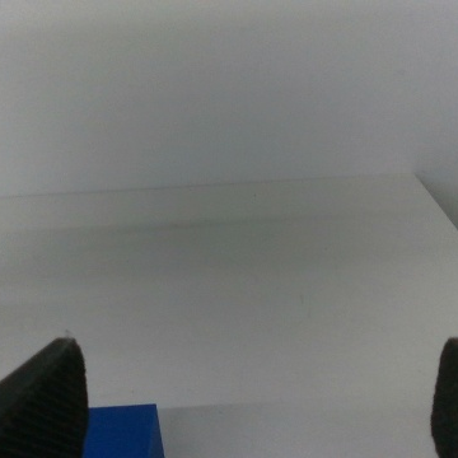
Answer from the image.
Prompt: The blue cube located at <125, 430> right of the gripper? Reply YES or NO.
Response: NO.

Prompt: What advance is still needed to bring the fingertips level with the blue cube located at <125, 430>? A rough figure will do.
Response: 12 centimetres.

